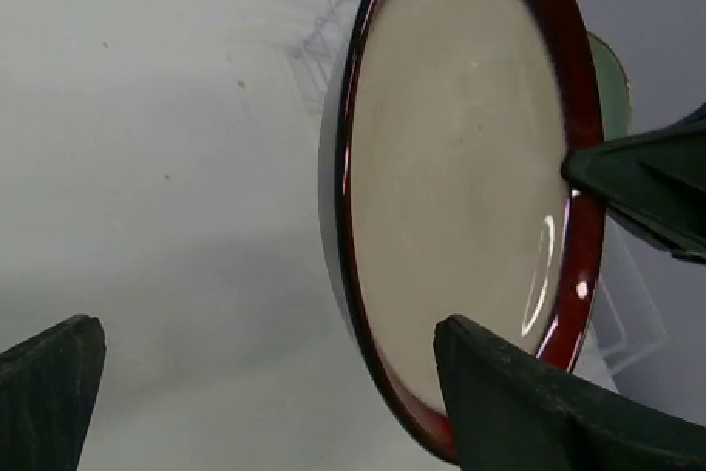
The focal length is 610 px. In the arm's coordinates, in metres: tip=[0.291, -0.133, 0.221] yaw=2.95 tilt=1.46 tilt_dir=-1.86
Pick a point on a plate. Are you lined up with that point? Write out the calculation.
Plate: pixel (461, 99)
Going straight down, the gripper lands at: (5, 464)
Offset right in the picture ~ 0.070 m
Offset up in the picture ~ 0.100 m
Picture right, in the arm's axes = (cos(yaw), sin(yaw)) = (cos(2.95), sin(2.95)) = (-0.982, 0.190)
Picture up, in the arm's axes = (-sin(yaw), cos(yaw)) = (-0.190, -0.982)
Move = offset right * picture right + offset up * picture up = 0.070 * (-0.982, 0.190) + 0.100 * (-0.190, -0.982) = (-0.088, -0.085) m
Goal = tip + move = (0.291, -0.133) + (-0.088, -0.085) = (0.203, -0.218) m
Distance to move = sqrt((-0.088)**2 + (-0.085)**2) = 0.122 m
Lined up (within 0.02 m)? 0.122 >= 0.02, so no
